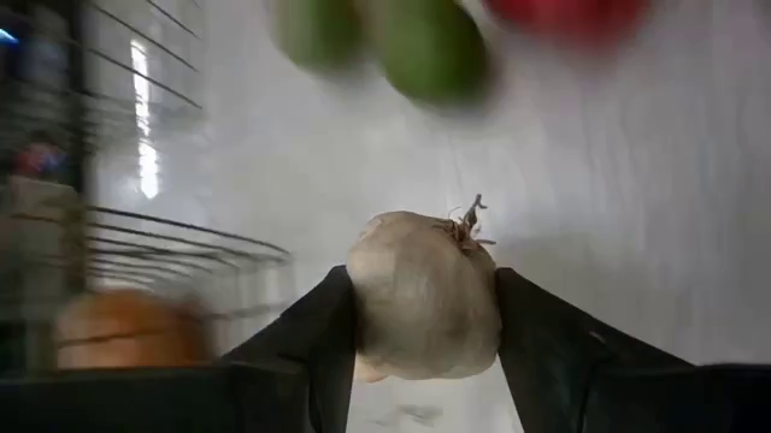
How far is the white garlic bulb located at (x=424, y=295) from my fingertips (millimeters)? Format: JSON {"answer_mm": 18}
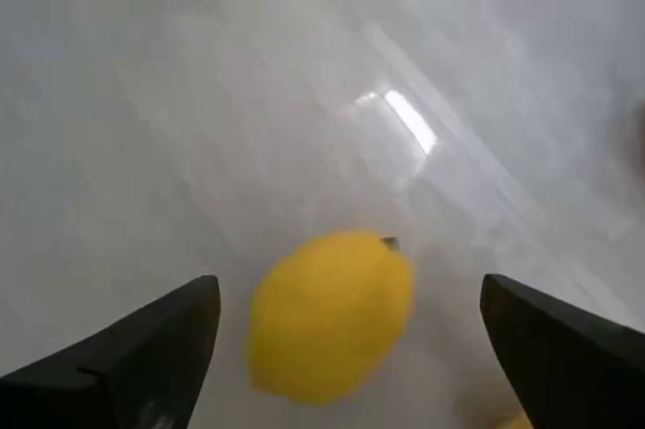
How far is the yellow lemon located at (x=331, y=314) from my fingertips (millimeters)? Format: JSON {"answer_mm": 38}
